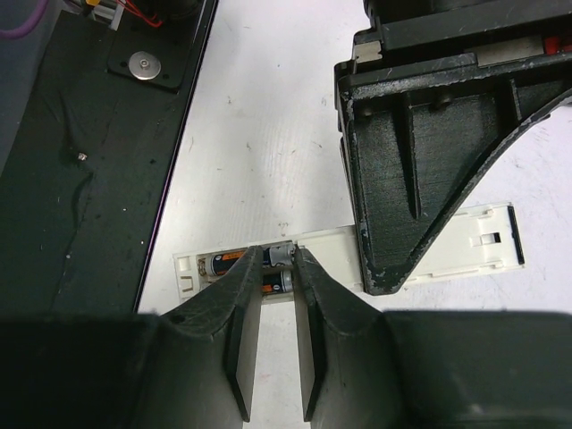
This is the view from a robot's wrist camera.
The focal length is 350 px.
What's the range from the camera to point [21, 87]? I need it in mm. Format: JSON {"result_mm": 313}
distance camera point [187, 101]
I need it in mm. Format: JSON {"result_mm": 354}
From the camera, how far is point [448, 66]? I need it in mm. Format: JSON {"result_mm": 123}
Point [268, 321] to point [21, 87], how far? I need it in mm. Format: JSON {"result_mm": 312}
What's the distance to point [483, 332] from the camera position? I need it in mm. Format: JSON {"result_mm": 33}
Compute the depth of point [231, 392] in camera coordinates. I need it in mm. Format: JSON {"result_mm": 68}
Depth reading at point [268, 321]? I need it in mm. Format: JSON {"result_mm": 341}
